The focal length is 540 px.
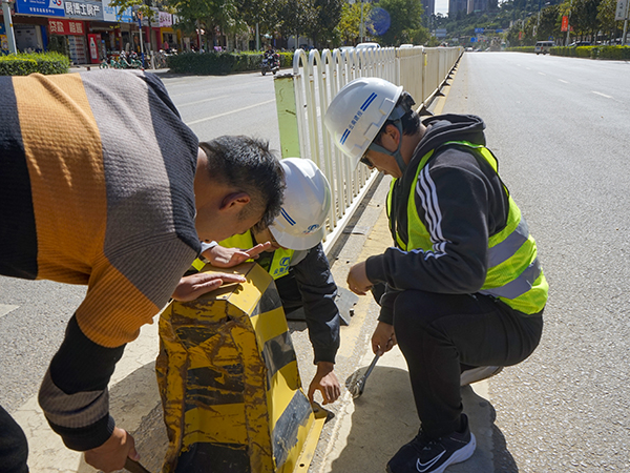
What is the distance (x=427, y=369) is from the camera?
190 cm

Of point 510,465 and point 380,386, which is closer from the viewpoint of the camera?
point 510,465

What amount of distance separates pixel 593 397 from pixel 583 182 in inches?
173

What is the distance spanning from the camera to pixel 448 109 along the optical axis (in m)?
12.4

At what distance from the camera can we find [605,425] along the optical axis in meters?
2.23

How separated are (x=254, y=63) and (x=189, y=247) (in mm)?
39308

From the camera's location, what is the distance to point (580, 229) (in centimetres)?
463

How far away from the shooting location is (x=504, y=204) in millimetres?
1901

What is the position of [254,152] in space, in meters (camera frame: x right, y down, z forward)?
(-0.17, -0.24, 1.54)

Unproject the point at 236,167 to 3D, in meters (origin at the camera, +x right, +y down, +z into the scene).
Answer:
(-0.21, -0.19, 1.47)

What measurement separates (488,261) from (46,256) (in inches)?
54.6

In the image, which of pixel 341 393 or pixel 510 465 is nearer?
pixel 510 465

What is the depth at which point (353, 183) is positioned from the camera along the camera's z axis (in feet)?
16.9

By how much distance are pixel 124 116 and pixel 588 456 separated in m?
2.03

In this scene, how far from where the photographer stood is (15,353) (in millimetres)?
2853

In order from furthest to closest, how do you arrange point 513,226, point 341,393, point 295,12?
1. point 295,12
2. point 341,393
3. point 513,226

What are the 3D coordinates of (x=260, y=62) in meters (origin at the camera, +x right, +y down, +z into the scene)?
(-3.84, -12.36, 38.73)

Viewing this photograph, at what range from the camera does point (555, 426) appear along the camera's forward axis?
2.23 m

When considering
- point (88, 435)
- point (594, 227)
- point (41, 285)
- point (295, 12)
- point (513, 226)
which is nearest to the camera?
point (88, 435)

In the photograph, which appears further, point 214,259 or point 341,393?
point 341,393

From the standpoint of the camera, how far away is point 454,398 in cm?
193

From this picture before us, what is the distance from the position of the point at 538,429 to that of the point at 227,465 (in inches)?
49.5

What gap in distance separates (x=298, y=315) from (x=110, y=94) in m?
2.12
